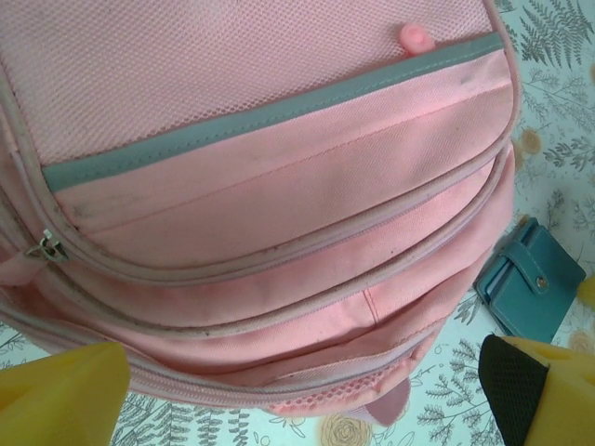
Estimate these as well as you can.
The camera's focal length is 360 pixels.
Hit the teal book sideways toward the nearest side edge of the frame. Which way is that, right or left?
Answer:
right
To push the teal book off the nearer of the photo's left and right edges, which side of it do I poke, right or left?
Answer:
left
